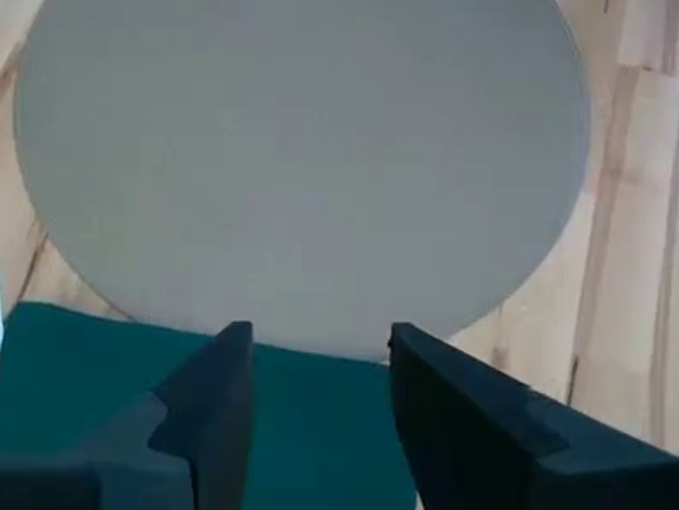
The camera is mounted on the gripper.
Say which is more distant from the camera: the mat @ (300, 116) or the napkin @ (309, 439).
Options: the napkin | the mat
the mat
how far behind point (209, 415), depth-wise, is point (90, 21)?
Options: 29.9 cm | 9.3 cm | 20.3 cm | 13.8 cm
29.9 cm
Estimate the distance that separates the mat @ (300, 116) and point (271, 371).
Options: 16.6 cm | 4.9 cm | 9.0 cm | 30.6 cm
16.6 cm
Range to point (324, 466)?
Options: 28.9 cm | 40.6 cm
28.9 cm
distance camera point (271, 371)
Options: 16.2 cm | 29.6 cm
29.6 cm
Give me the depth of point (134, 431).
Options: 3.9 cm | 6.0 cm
6.0 cm
